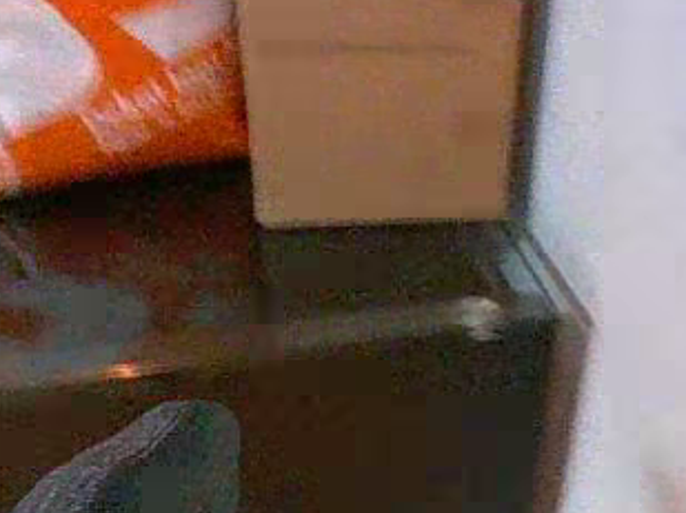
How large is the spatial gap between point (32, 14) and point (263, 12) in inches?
6.05

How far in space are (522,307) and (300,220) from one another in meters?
0.175

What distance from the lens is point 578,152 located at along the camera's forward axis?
21.65 inches

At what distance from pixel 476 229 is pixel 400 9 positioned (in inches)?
6.34

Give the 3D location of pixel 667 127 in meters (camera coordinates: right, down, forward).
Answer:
(0.163, -0.065, 0.444)

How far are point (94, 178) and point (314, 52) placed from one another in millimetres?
227

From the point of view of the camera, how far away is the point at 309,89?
588 mm

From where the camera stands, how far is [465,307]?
1.815 ft

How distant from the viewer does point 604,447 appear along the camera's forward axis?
1.827ft

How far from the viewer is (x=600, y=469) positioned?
0.565m

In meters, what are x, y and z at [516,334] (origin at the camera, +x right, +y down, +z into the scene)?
(0.105, 0.047, 0.534)

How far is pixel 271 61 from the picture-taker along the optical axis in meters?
0.579

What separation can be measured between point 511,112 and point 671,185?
6.88 inches

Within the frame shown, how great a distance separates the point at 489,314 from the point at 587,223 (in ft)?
0.275

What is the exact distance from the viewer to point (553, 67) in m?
0.573

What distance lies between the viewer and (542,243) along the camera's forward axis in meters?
0.622

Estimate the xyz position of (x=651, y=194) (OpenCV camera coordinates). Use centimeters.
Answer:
(16.3, -3.3, 46.4)

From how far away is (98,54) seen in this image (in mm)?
627
